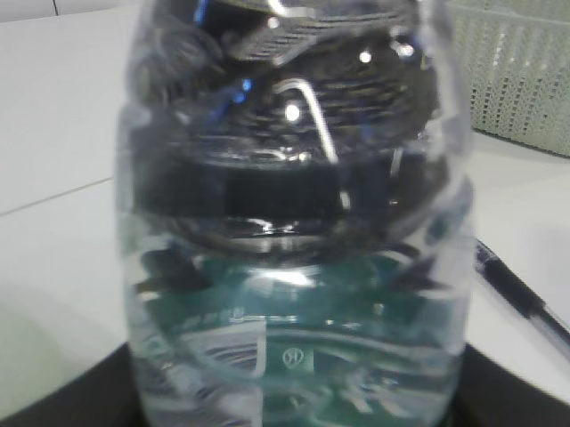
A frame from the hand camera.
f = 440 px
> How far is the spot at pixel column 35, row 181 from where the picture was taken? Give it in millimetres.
296 millimetres
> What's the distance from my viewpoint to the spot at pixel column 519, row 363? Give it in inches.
7.1 inches
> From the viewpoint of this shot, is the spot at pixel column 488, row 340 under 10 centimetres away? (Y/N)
N
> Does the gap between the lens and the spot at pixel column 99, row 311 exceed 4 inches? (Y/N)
Y
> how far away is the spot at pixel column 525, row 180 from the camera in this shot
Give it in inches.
12.0 inches
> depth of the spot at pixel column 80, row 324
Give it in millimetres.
196 millimetres
